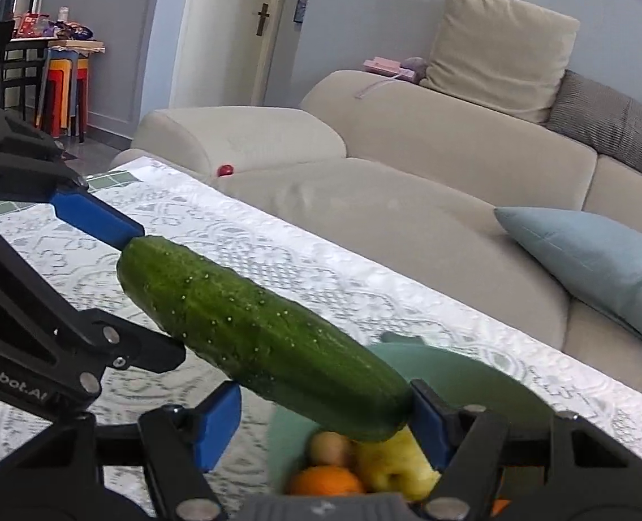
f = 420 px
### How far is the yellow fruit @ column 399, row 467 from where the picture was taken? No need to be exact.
22cm

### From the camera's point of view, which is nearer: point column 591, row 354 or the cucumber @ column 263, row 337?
The cucumber @ column 263, row 337

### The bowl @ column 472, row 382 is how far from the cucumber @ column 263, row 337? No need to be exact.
19cm

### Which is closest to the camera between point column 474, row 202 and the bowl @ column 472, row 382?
The bowl @ column 472, row 382

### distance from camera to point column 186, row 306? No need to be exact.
14cm

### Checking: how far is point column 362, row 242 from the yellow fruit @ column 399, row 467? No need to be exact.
46cm

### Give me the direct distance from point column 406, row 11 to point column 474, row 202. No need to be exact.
87cm

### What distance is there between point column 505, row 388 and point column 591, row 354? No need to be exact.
37cm

